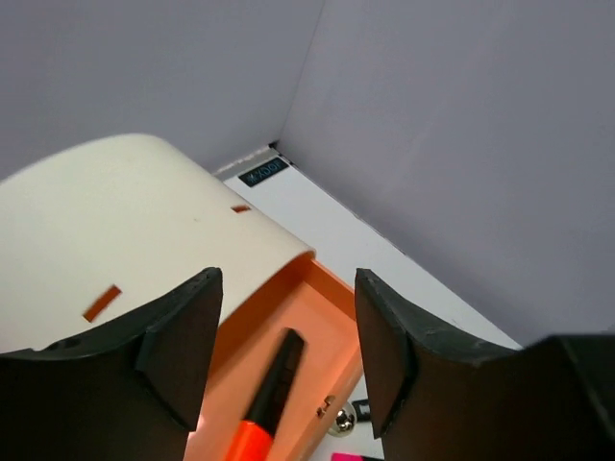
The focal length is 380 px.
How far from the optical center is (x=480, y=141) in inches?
21.57

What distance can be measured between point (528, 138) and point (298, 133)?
39.8 centimetres

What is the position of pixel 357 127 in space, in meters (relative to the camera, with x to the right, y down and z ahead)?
(0.101, -0.187, 0.658)

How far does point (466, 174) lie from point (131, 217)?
511mm

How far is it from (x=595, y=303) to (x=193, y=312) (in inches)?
25.72

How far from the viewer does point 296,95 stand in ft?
2.311

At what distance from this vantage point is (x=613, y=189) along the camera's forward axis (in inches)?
18.93

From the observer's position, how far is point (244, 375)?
0.267 metres

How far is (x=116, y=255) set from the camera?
0.705 feet

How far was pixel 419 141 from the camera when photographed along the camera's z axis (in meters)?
0.604

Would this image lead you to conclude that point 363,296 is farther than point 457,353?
Yes

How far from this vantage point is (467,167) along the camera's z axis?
1.890 ft

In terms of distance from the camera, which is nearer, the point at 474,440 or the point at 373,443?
the point at 474,440

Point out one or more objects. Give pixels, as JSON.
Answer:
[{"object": "orange-capped black highlighter", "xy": [267, 399]}]

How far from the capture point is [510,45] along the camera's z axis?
0.474 m

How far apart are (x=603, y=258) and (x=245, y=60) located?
1.896ft

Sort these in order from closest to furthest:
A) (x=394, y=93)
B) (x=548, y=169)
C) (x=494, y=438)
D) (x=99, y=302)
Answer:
(x=494, y=438)
(x=99, y=302)
(x=548, y=169)
(x=394, y=93)

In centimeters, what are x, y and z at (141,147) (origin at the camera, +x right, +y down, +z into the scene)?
(-11.8, -6.5, 28.1)
